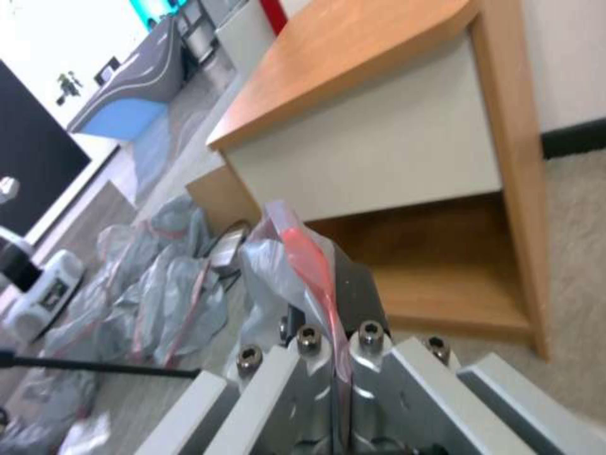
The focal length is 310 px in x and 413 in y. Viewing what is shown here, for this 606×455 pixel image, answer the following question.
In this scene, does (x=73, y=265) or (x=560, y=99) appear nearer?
(x=560, y=99)

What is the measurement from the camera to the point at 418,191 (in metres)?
0.385

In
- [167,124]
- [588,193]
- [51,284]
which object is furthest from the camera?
[167,124]

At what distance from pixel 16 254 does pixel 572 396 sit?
2.698m

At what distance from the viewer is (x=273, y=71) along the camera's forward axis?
1.603ft

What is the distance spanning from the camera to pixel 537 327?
44.0cm

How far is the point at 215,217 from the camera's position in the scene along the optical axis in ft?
4.232

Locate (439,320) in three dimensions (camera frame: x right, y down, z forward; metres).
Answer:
(0.238, 0.119, 0.538)

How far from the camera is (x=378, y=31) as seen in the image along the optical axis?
31.2cm

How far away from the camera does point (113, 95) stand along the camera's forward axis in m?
5.066

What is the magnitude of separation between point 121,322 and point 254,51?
2.841ft

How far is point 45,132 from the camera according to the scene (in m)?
5.001

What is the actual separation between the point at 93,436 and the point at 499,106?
1358 millimetres

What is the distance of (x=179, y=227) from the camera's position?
4.145ft

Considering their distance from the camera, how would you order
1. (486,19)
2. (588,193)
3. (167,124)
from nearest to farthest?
(486,19), (588,193), (167,124)

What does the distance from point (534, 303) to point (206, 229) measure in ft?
3.785

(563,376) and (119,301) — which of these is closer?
(563,376)

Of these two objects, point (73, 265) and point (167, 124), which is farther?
point (167, 124)

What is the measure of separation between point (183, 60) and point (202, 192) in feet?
16.233

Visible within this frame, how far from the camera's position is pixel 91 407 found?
1.176 meters

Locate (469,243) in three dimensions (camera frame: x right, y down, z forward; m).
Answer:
(0.309, 0.019, 0.572)

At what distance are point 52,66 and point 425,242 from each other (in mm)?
6183

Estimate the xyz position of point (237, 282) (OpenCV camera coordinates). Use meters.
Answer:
(-0.228, 0.138, 1.075)
